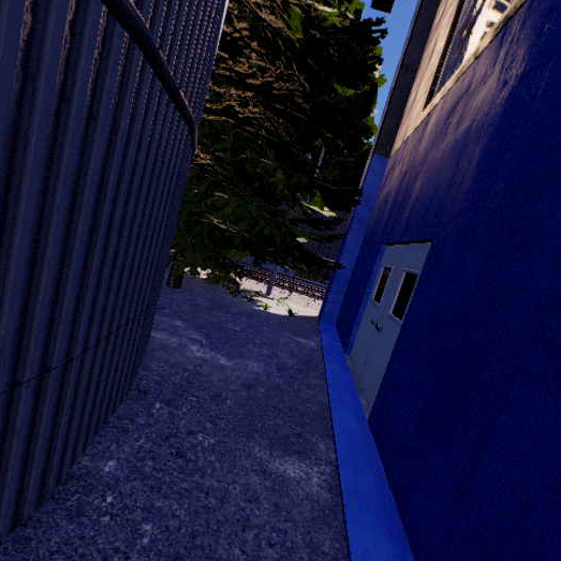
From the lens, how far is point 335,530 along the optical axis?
2.50 m

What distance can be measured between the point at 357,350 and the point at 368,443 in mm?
3002

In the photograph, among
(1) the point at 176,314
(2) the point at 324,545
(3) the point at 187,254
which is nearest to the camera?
(2) the point at 324,545

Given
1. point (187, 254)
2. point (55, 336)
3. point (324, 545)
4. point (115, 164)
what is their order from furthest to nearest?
1. point (187, 254)
2. point (324, 545)
3. point (115, 164)
4. point (55, 336)

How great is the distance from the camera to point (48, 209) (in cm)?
156

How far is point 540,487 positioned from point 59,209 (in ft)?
7.03

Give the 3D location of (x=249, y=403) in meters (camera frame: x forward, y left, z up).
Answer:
(4.12, 0.38, -1.53)

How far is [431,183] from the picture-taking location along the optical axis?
4.97 m

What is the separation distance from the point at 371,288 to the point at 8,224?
6600mm

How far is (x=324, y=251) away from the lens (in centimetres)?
1745

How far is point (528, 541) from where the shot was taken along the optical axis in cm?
97

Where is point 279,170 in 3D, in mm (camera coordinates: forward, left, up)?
(7806, 7, 2405)

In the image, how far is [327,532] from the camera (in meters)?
2.46

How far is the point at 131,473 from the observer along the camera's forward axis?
2.53 metres

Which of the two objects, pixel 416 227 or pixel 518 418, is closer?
pixel 518 418

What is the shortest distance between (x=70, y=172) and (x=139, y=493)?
2145mm

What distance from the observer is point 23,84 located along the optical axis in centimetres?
130

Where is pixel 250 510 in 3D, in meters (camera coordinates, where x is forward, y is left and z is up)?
(2.48, 0.22, -1.74)

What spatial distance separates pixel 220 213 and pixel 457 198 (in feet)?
14.3

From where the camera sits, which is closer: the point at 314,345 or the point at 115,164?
the point at 115,164

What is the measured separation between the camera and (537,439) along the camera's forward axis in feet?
3.50

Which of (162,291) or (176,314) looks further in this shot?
(162,291)

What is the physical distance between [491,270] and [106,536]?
3.20 metres
